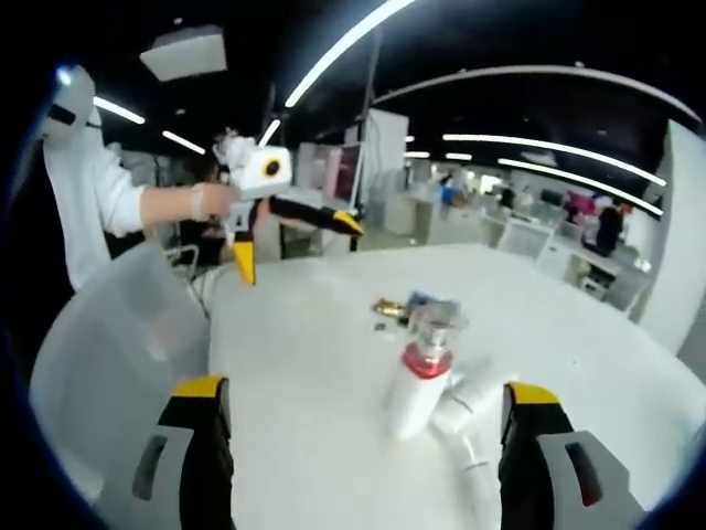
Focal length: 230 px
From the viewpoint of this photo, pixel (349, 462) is 18.7 cm away.
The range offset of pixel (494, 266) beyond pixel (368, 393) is 53.4 cm.
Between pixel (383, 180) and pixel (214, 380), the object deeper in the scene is pixel (383, 180).
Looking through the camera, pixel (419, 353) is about 17.8 cm away.
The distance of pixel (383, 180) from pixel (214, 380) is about 462.3 cm.
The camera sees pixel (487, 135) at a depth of 356.8 cm.
